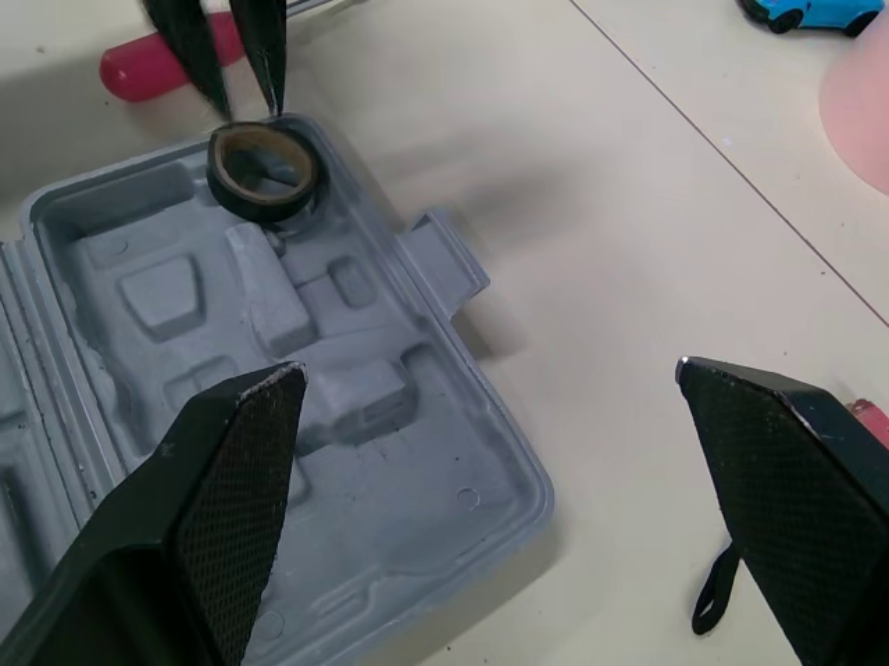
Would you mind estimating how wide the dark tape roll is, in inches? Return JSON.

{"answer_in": 1.7}

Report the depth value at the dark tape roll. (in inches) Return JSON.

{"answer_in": 8.8}

